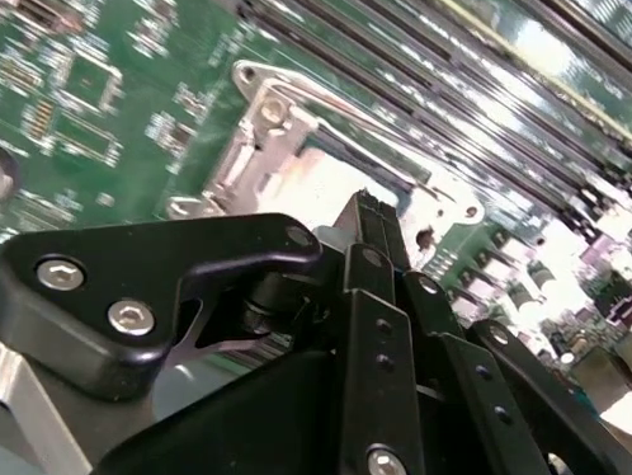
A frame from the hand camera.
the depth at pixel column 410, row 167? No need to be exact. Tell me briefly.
The camera is separated from pixel column 410, row 167 by 0.18m.
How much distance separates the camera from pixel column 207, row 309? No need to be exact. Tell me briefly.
The camera sees pixel column 207, row 309 at a depth of 0.10m.
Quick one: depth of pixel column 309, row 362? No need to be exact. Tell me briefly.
The z-distance from the camera to pixel column 309, row 362 is 0.09m.
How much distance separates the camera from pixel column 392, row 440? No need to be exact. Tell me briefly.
The depth of pixel column 392, row 440 is 0.07m.
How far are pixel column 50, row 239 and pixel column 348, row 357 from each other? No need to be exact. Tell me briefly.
Going straight from pixel column 50, row 239 to pixel column 348, row 357 covers 0.05m.
